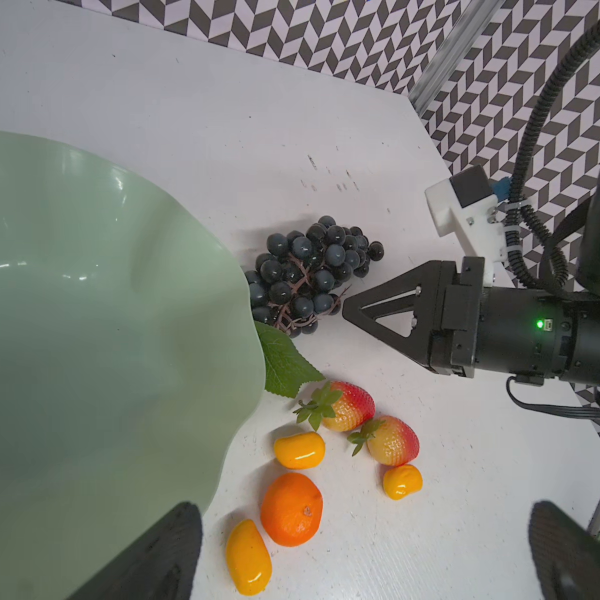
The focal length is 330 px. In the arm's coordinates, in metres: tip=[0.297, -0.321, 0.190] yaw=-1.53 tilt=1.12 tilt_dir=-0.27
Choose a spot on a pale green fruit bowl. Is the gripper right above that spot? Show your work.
Pale green fruit bowl: pixel (22, 338)
Going straight down, the gripper lands at: (209, 526)
Gap right in the image: about -0.122 m
Gap up in the image: about 0.083 m
Image right, in the arm's axes = (cos(yaw), sin(yaw)) = (cos(-1.53), sin(-1.53)) = (0.041, -0.999)
Image up, in the arm's axes = (-sin(yaw), cos(yaw)) = (0.999, 0.041)
Move = gap right * image right + gap up * image up = -0.122 * (0.041, -0.999) + 0.083 * (0.999, 0.041) = (0.078, 0.125) m
Goal = tip + move = (0.297, -0.321) + (0.078, 0.125) = (0.375, -0.196) m
Distance to move = sqrt(0.078^2 + 0.125^2) = 0.147 m
Lined up (within 0.02 m)? 0.147 >= 0.02, so no
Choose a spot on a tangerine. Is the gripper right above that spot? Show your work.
Tangerine: pixel (291, 509)
Going straight down, the gripper lands at: (209, 526)
Gap right in the image: about 0.042 m
Gap up in the image: about 0.008 m
Image right, in the arm's axes = (cos(yaw), sin(yaw)) = (cos(-1.53), sin(-1.53)) = (0.041, -0.999)
Image up, in the arm's axes = (-sin(yaw), cos(yaw)) = (0.999, 0.041)
Move = gap right * image right + gap up * image up = 0.042 * (0.041, -0.999) + 0.008 * (0.999, 0.041) = (0.010, -0.042) m
Goal = tip + move = (0.297, -0.321) + (0.010, -0.042) = (0.307, -0.363) m
Distance to move = sqrt(0.010^2 + (-0.042)^2) = 0.043 m
Lined up (within 0.02 m)? 0.043 >= 0.02, so no
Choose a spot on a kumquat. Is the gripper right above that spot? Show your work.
Kumquat: pixel (248, 555)
Going straight down, the gripper lands at: (209, 526)
Gap right in the image: about 0.022 m
Gap up in the image: about -0.015 m
Image right, in the arm's axes = (cos(yaw), sin(yaw)) = (cos(-1.53), sin(-1.53)) = (0.041, -0.999)
Image up, in the arm's axes = (-sin(yaw), cos(yaw)) = (0.999, 0.041)
Move = gap right * image right + gap up * image up = 0.022 * (0.041, -0.999) + (-0.015) * (0.999, 0.041) = (-0.014, -0.023) m
Goal = tip + move = (0.297, -0.321) + (-0.014, -0.023) = (0.283, -0.344) m
Distance to move = sqrt((-0.014)^2 + (-0.023)^2) = 0.027 m
Lined up (within 0.02 m)? 0.027 >= 0.02, so no
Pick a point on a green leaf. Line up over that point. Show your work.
Green leaf: pixel (287, 364)
Going straight down, the gripper lands at: (209, 526)
Gap right in the image: about 0.032 m
Gap up in the image: about 0.098 m
Image right, in the arm's axes = (cos(yaw), sin(yaw)) = (cos(-1.53), sin(-1.53)) = (0.041, -0.999)
Image up, in the arm's axes = (-sin(yaw), cos(yaw)) = (0.999, 0.041)
Move = gap right * image right + gap up * image up = 0.032 * (0.041, -0.999) + 0.098 * (0.999, 0.041) = (0.099, -0.028) m
Goal = tip + move = (0.297, -0.321) + (0.099, -0.028) = (0.396, -0.349) m
Distance to move = sqrt(0.099^2 + (-0.028)^2) = 0.103 m
Already lined up (within 0.02 m)? 0.103 >= 0.02, so no
